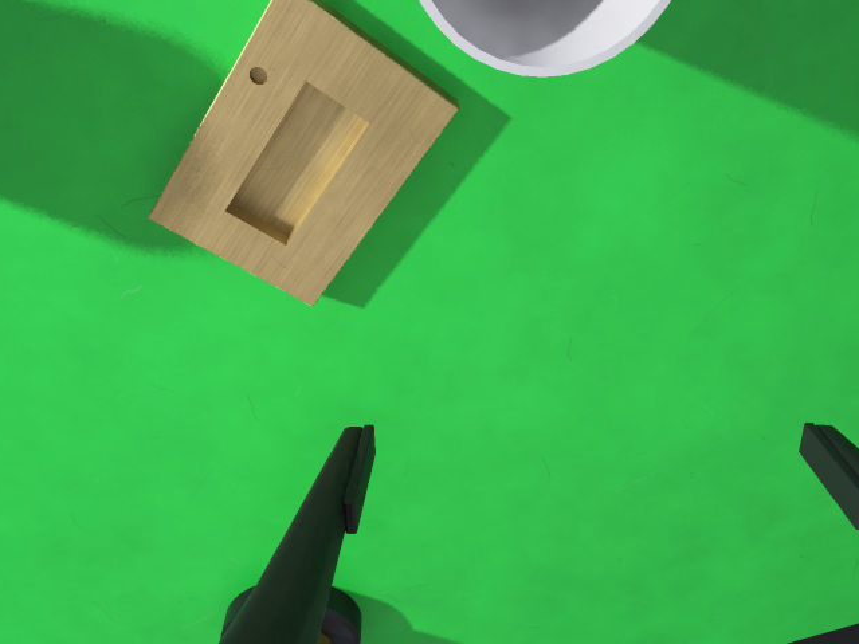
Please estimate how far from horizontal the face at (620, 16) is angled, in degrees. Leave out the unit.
81
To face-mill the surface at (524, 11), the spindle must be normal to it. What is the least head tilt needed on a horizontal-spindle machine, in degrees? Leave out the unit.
9
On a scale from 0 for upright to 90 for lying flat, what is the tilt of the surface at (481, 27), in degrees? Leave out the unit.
9
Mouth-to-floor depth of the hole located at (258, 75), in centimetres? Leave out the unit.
0.4
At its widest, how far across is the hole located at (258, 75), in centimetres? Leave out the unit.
0.7
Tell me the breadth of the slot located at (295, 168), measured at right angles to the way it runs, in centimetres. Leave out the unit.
2.9
